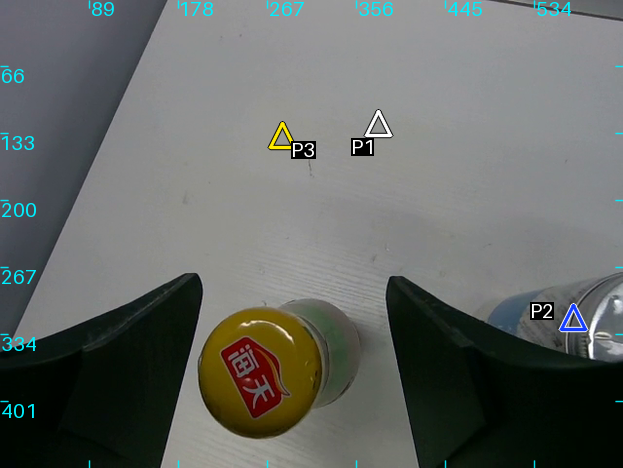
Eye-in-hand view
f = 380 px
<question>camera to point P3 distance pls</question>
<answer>Roughly 32.2 cm.</answer>
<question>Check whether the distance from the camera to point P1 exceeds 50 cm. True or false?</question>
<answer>False.</answer>
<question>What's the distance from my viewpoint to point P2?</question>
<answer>Roughly 13.6 cm.</answer>
